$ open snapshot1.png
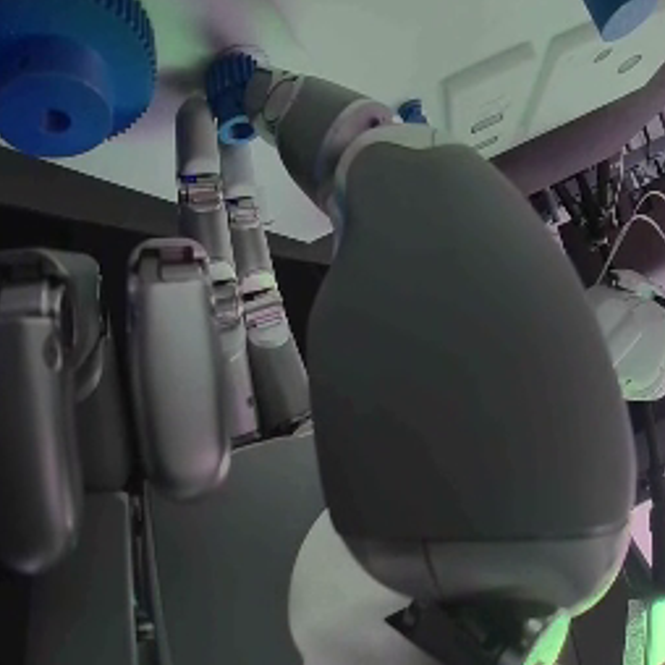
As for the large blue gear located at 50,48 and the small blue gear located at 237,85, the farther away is the small blue gear.
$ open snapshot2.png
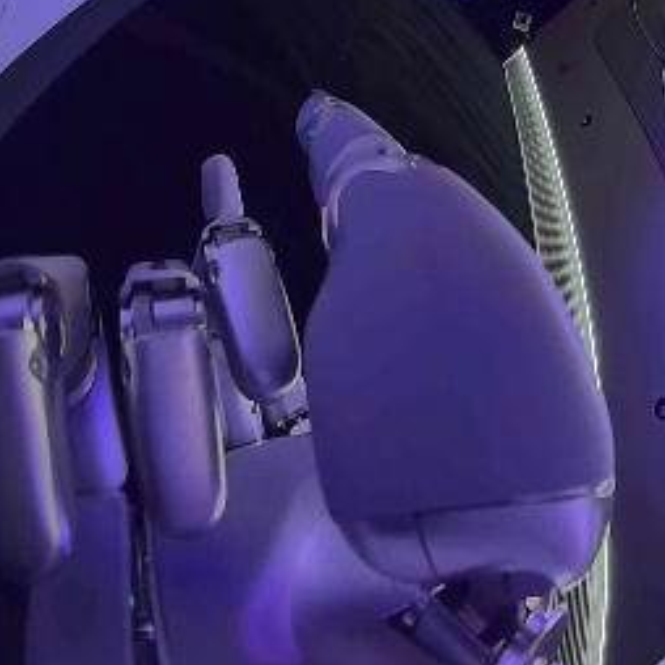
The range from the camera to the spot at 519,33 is 209.5 centimeters.
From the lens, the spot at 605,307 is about 126.2 centimeters away.
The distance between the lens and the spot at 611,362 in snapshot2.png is 118.7 centimeters.
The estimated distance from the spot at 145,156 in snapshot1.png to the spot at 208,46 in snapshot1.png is 6.6 centimeters.
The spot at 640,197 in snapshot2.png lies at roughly 121.2 centimeters from the camera.
